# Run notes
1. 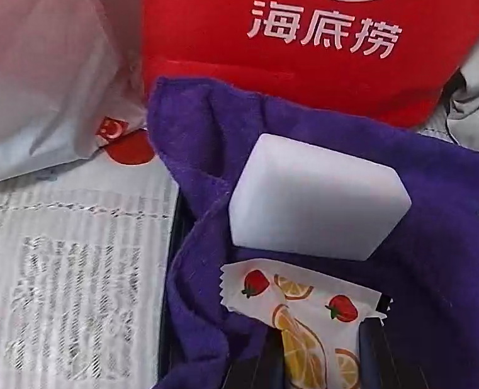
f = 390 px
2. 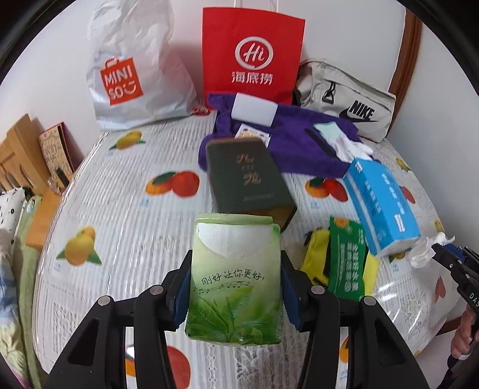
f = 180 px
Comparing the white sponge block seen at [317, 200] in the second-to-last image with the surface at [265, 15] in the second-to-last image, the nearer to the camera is the white sponge block seen at [317, 200] in the second-to-last image.
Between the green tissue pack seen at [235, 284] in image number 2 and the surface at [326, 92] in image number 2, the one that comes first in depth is the green tissue pack seen at [235, 284] in image number 2.
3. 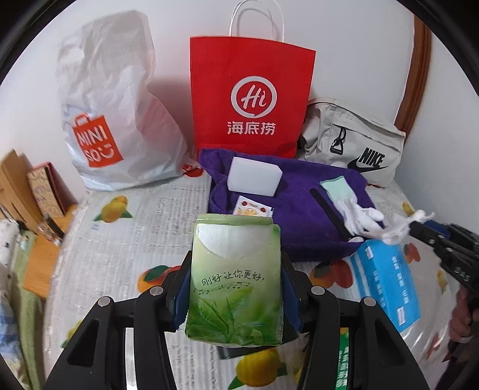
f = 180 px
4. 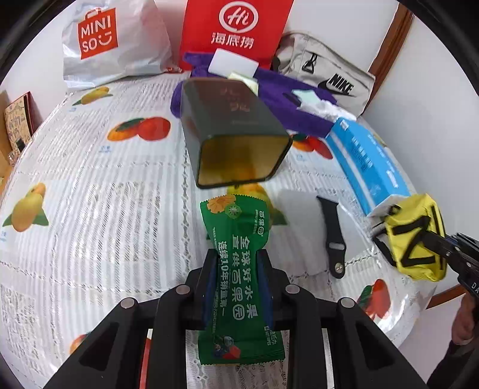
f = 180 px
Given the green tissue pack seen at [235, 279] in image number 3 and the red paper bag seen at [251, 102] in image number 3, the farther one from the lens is the red paper bag.
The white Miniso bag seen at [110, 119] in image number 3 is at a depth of 19.8 cm.
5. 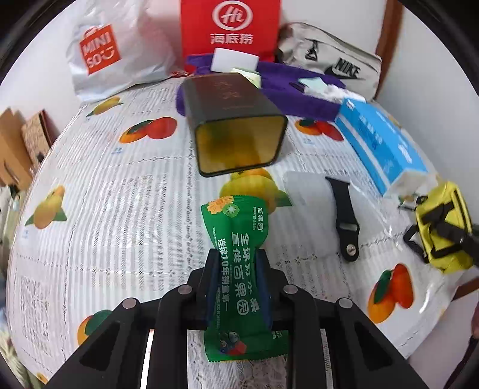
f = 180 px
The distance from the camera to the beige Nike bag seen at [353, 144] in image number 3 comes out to 34.5 cm.
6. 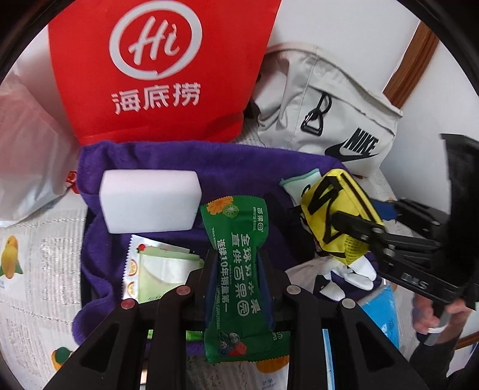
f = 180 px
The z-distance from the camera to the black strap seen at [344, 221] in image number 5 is 15.2 cm.
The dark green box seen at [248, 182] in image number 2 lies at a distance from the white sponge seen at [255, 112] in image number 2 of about 20.9 cm.
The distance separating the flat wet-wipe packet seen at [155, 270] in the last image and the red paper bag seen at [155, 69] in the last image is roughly 18.0 cm.
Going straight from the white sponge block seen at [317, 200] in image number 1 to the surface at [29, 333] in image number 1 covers 17.0 cm.
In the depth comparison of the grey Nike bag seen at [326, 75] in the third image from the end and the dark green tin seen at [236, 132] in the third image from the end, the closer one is the dark green tin.
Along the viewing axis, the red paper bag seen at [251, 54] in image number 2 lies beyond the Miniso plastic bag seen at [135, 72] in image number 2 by 7.1 cm.
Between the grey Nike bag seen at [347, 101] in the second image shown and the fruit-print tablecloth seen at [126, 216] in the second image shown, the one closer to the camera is the fruit-print tablecloth.
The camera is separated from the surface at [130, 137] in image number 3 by 23.1 cm.
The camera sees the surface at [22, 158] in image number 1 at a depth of 20.9 cm.
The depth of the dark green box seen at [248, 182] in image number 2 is 18.6 cm.
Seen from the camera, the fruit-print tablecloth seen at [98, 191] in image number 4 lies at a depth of 13.8 cm.
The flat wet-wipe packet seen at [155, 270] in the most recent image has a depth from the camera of 12.6 cm.
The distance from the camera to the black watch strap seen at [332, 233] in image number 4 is 17.2 cm.
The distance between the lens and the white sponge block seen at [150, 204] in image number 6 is 13.3 cm.
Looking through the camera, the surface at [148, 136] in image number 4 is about 18.7 cm away.
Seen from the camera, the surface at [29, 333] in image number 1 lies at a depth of 18.1 cm.
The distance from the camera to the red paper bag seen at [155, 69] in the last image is 12.6 cm.
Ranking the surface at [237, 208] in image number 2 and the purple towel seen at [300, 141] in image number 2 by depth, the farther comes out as the purple towel seen at [300, 141] in image number 2.
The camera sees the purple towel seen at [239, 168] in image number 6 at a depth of 23.2 cm.
